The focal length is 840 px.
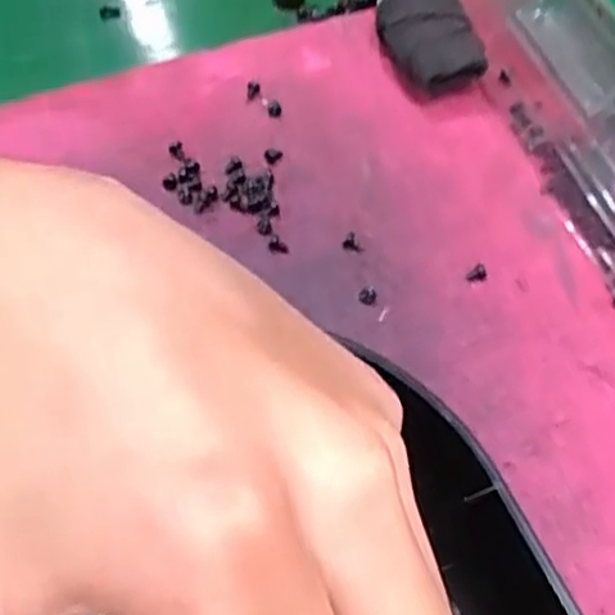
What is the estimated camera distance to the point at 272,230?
0.28 meters

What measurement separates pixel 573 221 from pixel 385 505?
0.20 metres

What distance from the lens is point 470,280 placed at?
0.906 ft

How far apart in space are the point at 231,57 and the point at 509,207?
0.391ft

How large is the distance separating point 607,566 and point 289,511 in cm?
14.6

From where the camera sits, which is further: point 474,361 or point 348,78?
point 348,78

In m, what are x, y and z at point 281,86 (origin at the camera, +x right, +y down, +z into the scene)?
(-0.010, -0.083, 0.316)

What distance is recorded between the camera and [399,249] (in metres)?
0.28

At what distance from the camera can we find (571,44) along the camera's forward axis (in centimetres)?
28.8

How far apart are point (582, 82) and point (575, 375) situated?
0.325 feet

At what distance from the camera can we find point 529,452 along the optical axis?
24.6 centimetres

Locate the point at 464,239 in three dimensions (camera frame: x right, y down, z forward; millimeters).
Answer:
(52, -23, 284)

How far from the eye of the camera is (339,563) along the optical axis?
0.12m

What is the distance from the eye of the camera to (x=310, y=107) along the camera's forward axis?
0.31 m

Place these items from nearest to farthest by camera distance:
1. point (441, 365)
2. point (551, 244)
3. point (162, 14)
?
point (441, 365) → point (551, 244) → point (162, 14)

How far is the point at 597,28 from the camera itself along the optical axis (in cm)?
28.1

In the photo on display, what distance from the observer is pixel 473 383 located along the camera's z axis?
0.26 metres

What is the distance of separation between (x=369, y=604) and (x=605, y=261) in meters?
0.19

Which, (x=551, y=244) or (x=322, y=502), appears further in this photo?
(x=551, y=244)

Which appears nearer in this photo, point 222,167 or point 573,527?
point 573,527

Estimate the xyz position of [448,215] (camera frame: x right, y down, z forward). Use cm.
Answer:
(4.8, -3.2, 28.9)

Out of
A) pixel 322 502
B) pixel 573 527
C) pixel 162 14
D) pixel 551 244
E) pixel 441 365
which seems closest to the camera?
pixel 322 502

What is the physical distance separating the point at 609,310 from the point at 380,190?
0.282 ft
